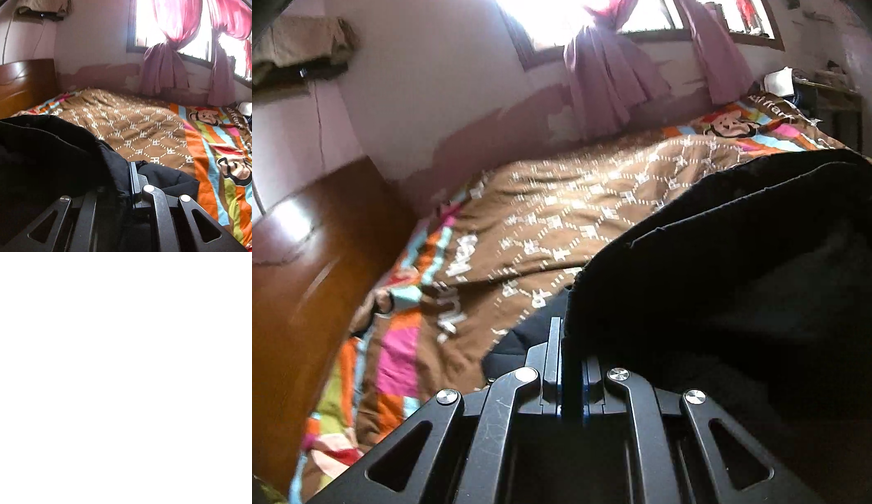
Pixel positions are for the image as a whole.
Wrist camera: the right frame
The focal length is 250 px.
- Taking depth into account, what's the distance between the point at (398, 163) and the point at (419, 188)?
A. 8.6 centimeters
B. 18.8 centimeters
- B
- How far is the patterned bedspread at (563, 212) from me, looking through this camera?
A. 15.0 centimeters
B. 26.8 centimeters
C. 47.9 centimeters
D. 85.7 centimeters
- C
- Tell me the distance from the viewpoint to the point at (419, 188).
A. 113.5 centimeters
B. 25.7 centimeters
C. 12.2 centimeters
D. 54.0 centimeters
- A
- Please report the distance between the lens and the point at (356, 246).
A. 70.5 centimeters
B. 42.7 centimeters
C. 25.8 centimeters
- A
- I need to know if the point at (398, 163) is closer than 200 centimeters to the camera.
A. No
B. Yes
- B
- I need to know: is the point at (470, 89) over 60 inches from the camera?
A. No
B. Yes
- A
